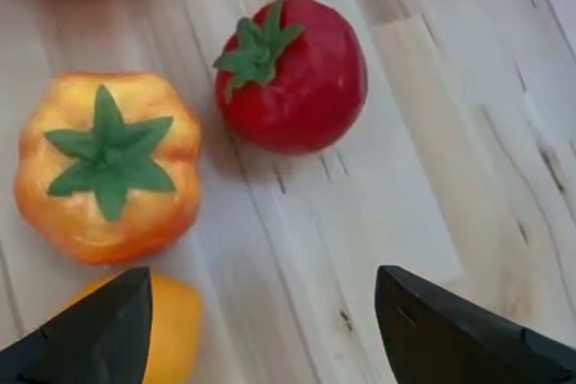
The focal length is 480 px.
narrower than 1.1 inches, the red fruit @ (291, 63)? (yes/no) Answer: no
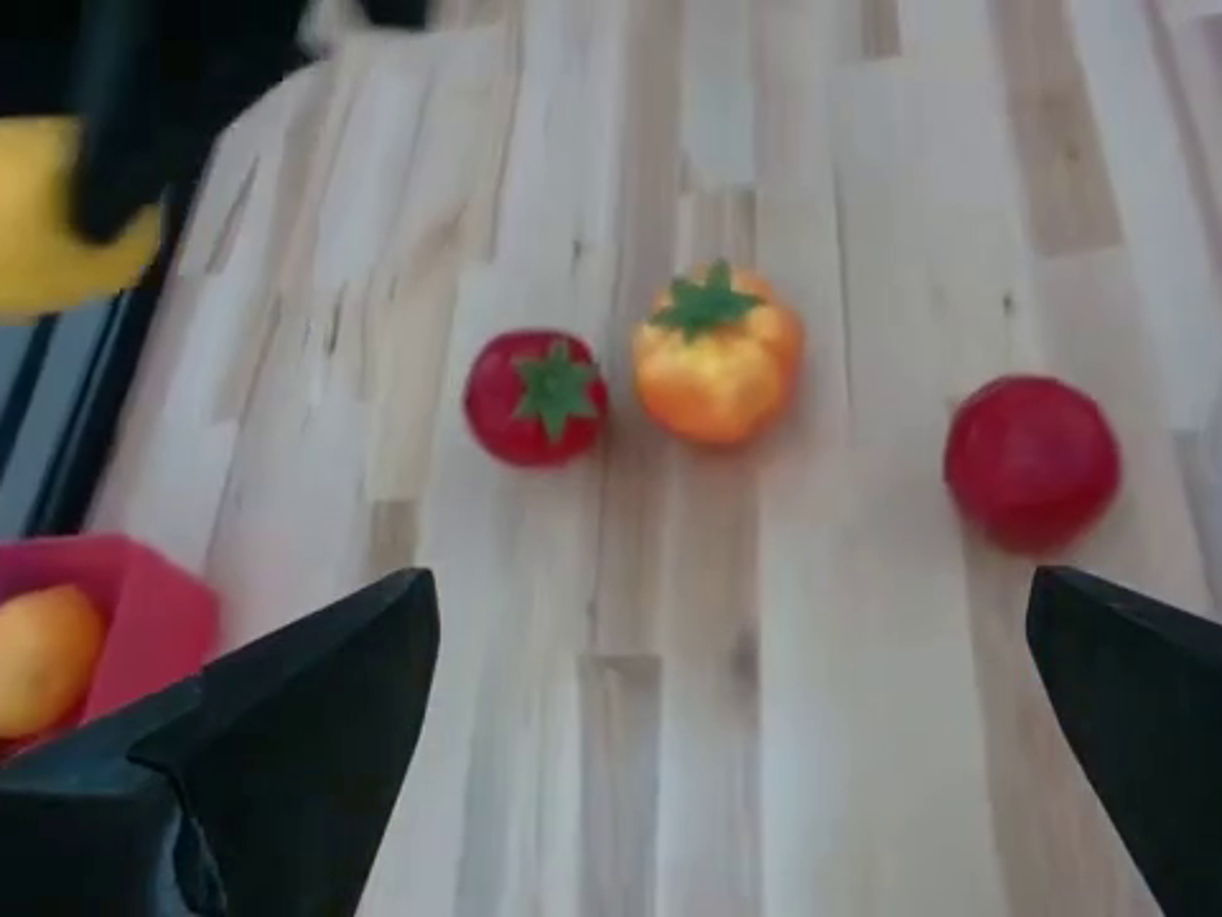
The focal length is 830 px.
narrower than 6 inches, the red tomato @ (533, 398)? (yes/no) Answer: yes
